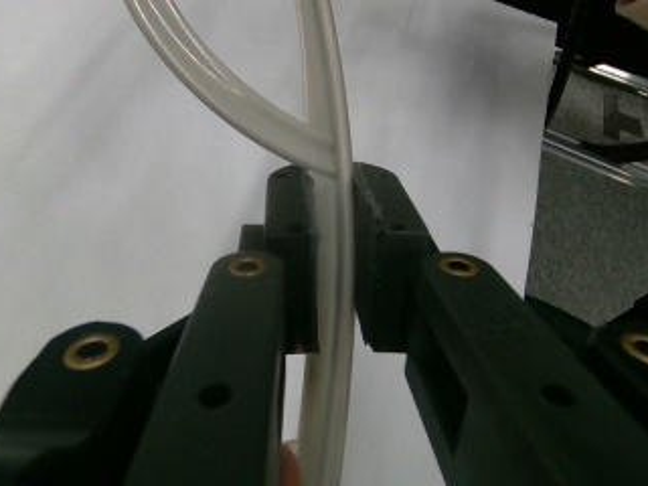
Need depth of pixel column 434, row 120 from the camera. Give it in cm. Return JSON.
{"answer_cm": 29.1}
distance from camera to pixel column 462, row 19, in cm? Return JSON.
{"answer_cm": 34.9}
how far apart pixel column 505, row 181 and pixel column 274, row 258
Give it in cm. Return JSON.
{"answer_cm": 23.5}
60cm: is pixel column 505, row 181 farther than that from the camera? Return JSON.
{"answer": false}
